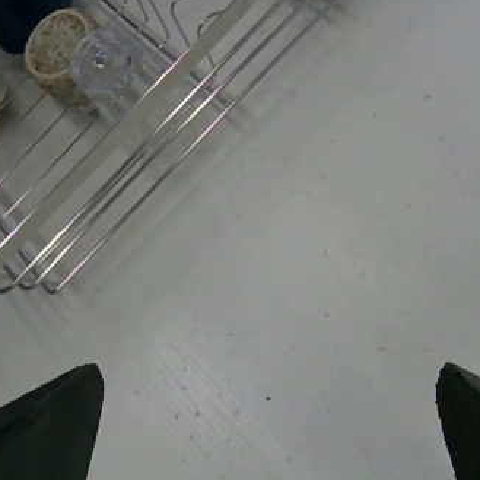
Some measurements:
Only counting the approach direction, the speckled cream cup at pixel (57, 35) is forward of the fingertip plane by 0.342m.
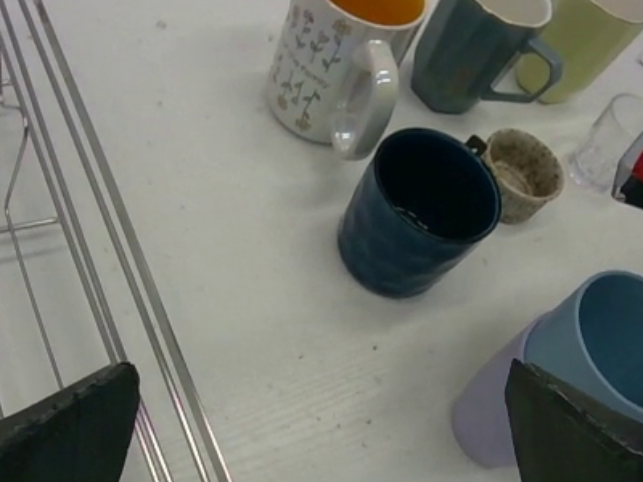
Only counting the approach direction, the small speckled cup at pixel (524, 166) is forward of the fingertip plane by 0.360m.
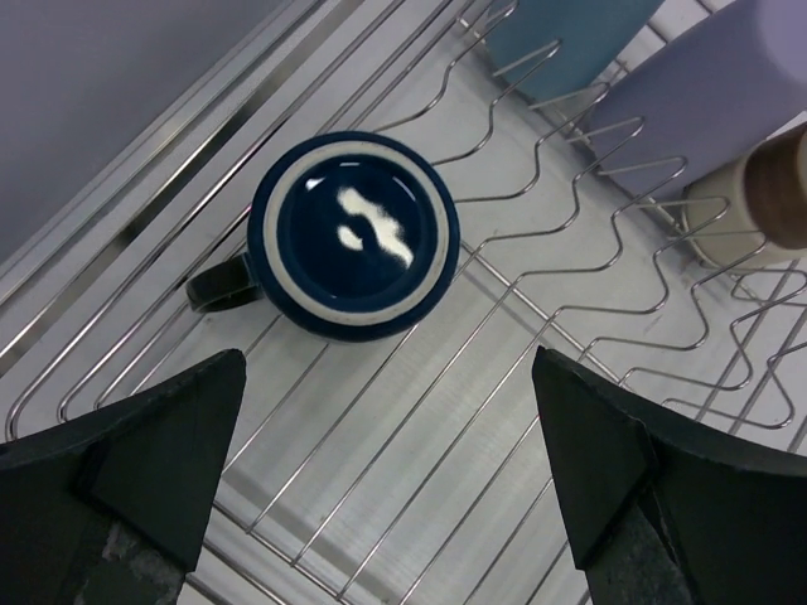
Only counting the approach direction, the rack at pixel (387, 475) is forward of the fingertip plane by 0.037m.
